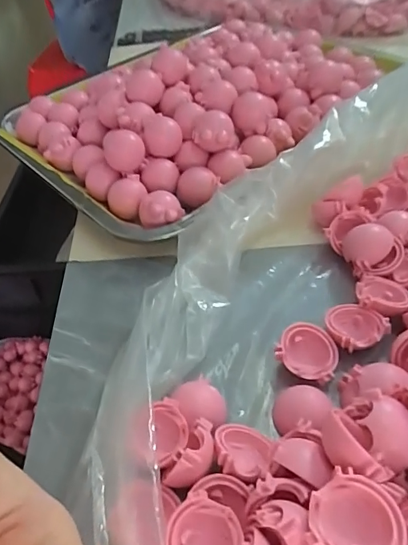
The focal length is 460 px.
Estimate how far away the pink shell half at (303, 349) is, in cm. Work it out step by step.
Edges: (280, 337), (337, 365)
Physical size ~ 3.3 cm
Apparent size = sqrt((337 - 280)**2 + (365 - 337)**2) = 64 px
Distance from the camera = focal length * physical size / apparent size = 460 * 3.3 / 64 = 23.7 cm
